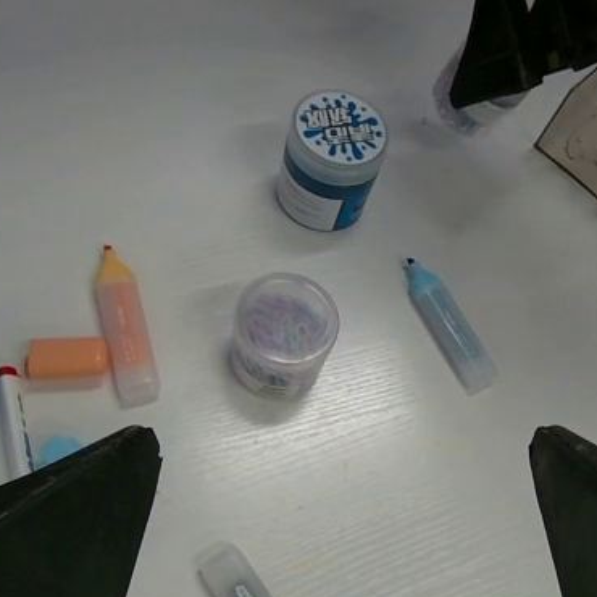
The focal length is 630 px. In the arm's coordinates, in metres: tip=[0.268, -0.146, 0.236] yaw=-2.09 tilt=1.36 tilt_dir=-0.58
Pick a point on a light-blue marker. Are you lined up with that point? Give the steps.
Light-blue marker: pixel (444, 318)
Going straight down, the gripper lands at: (259, 574)
Offset right in the picture ≈ 0.111 m
Offset up in the picture ≈ 0.170 m
Picture right, in the arm's axes = (cos(yaw), sin(yaw)) = (cos(-2.09), sin(-2.09)) = (-0.496, -0.868)
Picture up, in the arm's axes = (-sin(yaw), cos(yaw)) = (0.868, -0.496)
Move = offset right × picture right + offset up × picture up = 0.111 × (-0.496, -0.868) + 0.170 × (0.868, -0.496) = (0.093, -0.181) m
Target = tip + move = (0.268, -0.146) + (0.093, -0.181) = (0.361, -0.327) m
Length of the move = √(0.093² + (-0.181)²) = 0.203 m
Lined up (within 0.02 m)? 0.203 ≥ 0.02, so no
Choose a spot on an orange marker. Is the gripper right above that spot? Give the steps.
Orange marker: pixel (121, 312)
Going straight down, the gripper lands at: (259, 574)
Offset right in the picture ≈ -0.091 m
Offset up in the picture ≈ 0.144 m
Picture right, in the arm's axes = (cos(yaw), sin(yaw)) = (cos(-2.09), sin(-2.09)) = (-0.496, -0.868)
Picture up, in the arm's axes = (-sin(yaw), cos(yaw)) = (0.868, -0.496)
Move = offset right × picture right + offset up × picture up = -0.091 × (-0.496, -0.868) + 0.144 × (0.868, -0.496) = (0.170, 0.008) m
Target = tip + move = (0.268, -0.146) + (0.170, 0.008) = (0.438, -0.138) m
Length of the move = √(0.170² + 0.008²) = 0.170 m
Lined up (within 0.02 m)? 0.170 ≥ 0.02, so no
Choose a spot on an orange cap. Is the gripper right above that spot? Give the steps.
Orange cap: pixel (57, 359)
Going straight down, the gripper lands at: (259, 574)
Offset right in the picture ≈ -0.119 m
Offset up in the picture ≈ 0.108 m
Picture right, in the arm's axes = (cos(yaw), sin(yaw)) = (cos(-2.09), sin(-2.09)) = (-0.496, -0.868)
Picture up, in the arm's axes = (-sin(yaw), cos(yaw)) = (0.868, -0.496)
Move = offset right × picture right + offset up × picture up = -0.119 × (-0.496, -0.868) + 0.108 × (0.868, -0.496) = (0.153, 0.050) m
Target = tip + move = (0.268, -0.146) + (0.153, 0.050) = (0.421, -0.096) m
Length of the move = √(0.153² + 0.050²) = 0.161 m
Lined up (within 0.02 m)? 0.161 ≥ 0.02, so no
